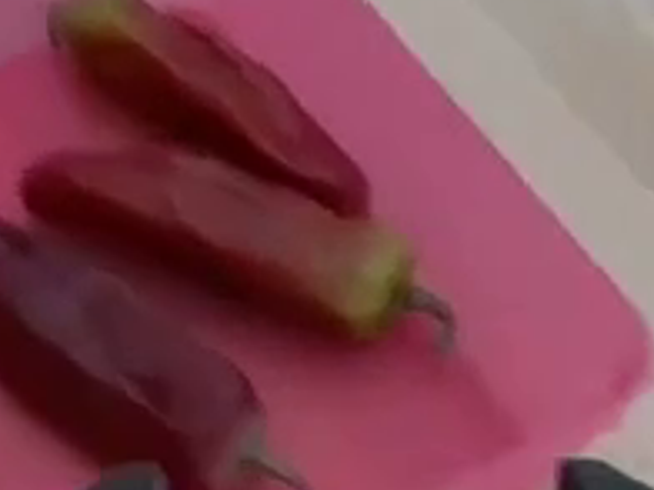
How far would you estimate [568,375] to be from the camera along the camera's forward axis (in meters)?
0.298

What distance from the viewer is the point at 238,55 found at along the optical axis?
1.196 feet

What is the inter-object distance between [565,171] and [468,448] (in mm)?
118

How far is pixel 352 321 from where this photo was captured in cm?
31.3

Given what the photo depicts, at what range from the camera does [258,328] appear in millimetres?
333

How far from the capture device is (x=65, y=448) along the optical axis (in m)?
0.304

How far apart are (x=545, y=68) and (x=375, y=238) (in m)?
0.135

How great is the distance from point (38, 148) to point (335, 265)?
0.410 ft

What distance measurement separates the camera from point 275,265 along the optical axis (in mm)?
315

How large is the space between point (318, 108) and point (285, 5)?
0.037 meters

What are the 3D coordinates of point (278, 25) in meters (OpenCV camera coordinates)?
(-0.018, -0.075, 0.384)

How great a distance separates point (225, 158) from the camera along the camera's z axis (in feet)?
1.159

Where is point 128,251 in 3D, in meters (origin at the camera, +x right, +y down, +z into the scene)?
(-0.063, 0.002, 0.343)

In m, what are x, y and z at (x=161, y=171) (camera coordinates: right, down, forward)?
(-0.051, -0.022, 0.331)

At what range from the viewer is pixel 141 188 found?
328 millimetres

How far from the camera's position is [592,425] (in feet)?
0.844

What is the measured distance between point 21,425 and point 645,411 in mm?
184
